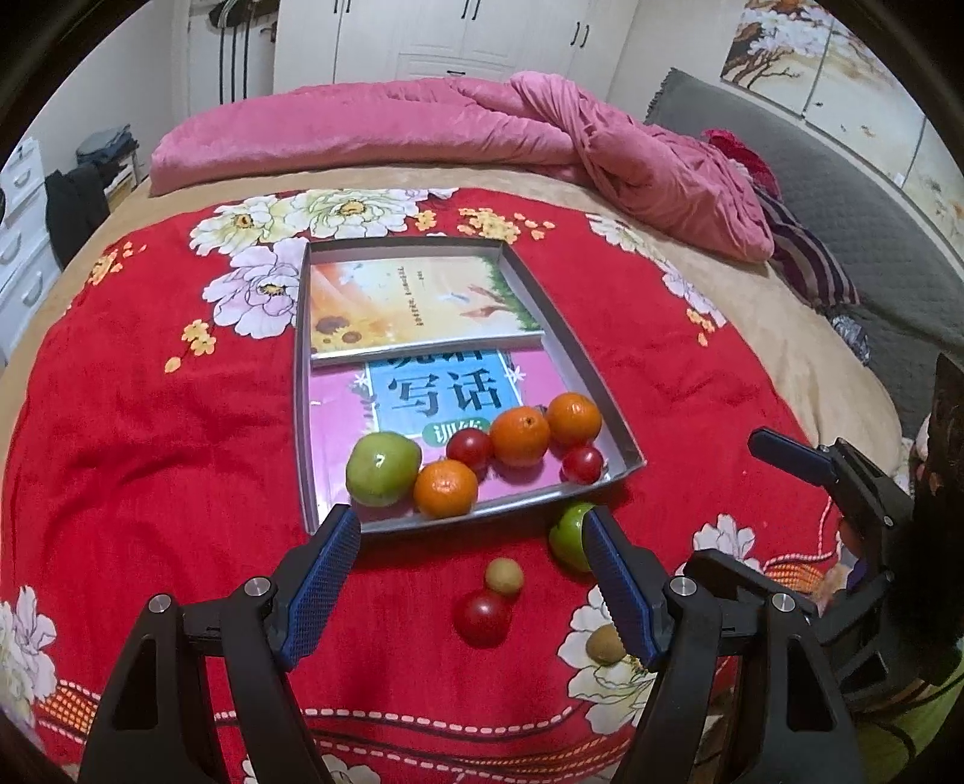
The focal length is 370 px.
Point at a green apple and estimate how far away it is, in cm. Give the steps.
Location: (383, 461)
Edges: (369, 507), (394, 432)
Apparent size = sqrt((394 - 369)^2 + (507 - 432)^2) = 79 px
Physical size: about 4.6 cm
Distance = focal length * physical size / apparent size = 370 * 4.6 / 79 = 21.5 cm
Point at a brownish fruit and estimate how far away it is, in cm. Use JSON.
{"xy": [606, 646], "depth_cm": 18.6}
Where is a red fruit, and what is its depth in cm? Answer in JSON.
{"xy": [482, 616], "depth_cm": 18.5}
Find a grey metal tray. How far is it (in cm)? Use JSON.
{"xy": [601, 385], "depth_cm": 28.8}
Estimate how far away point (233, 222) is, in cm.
35.6
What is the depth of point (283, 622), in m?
0.06
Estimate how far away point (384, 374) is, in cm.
28.4
